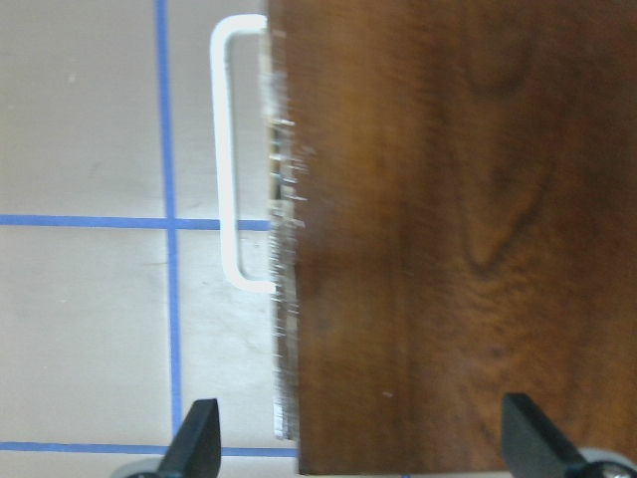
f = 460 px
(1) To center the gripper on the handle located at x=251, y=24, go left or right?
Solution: Left.
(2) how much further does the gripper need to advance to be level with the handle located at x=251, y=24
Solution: 0.283 m.
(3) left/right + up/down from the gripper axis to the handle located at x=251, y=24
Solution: 0.078 m left, then 0.223 m up.
